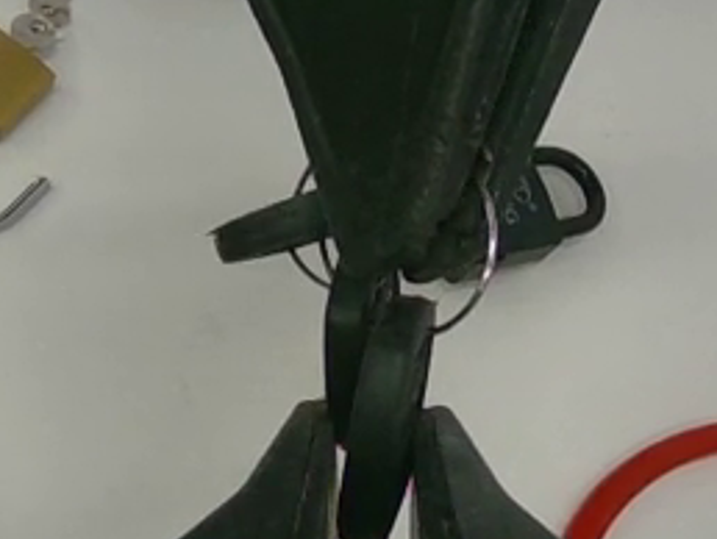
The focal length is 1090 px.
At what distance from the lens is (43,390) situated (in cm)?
33.3

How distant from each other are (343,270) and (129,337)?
0.237 m

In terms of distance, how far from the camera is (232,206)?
0.390m

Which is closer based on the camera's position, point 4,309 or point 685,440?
point 4,309

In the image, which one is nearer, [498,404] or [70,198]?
[70,198]

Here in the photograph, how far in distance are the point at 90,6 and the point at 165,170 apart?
2.86 inches

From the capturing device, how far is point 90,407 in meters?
0.336

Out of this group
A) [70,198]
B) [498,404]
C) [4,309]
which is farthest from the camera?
[498,404]

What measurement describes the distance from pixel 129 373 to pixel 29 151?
0.280 feet

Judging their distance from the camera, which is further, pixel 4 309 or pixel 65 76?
pixel 65 76

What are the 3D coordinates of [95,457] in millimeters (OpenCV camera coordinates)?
(-79, 57, 329)

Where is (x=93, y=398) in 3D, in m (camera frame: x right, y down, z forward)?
(-0.082, 0.040, 0.338)

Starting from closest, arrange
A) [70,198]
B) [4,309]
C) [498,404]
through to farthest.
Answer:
[4,309]
[70,198]
[498,404]

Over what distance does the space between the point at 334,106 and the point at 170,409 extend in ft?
0.769

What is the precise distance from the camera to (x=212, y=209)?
386 mm

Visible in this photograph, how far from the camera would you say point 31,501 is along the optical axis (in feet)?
1.037

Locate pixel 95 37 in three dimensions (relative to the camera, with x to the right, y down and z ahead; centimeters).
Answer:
(-9.6, -8.4, 40.1)

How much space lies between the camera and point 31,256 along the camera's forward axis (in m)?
0.352

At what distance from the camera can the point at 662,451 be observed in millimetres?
403

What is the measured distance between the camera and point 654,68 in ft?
1.694

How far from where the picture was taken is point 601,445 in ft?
1.321

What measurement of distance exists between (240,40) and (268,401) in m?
0.149

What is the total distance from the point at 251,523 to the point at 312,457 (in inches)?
0.85
